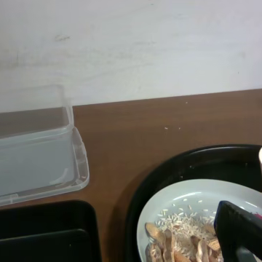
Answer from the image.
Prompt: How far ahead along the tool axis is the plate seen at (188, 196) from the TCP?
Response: approx. 15.9 centimeters

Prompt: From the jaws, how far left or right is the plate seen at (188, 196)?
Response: 11.0 centimeters to the right

